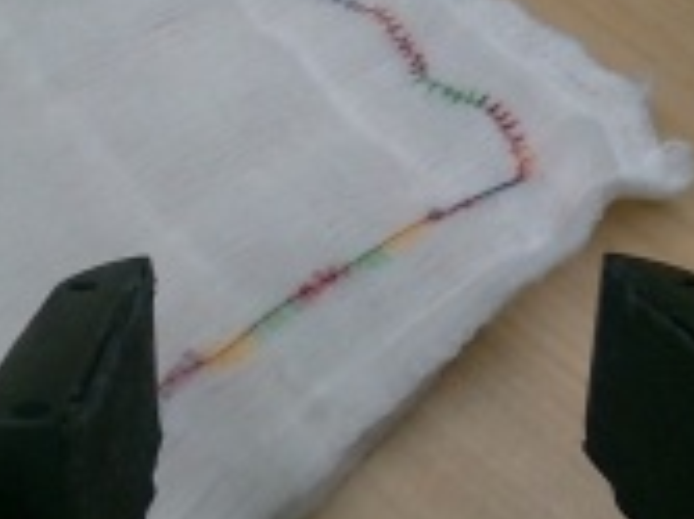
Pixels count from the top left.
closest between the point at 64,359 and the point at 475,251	The point at 64,359
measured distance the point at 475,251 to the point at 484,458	0.041 meters
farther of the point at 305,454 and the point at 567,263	The point at 567,263
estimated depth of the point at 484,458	0.163 meters
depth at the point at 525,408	0.169 meters
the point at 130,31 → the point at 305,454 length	0.097 meters
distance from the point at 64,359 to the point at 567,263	0.130 meters
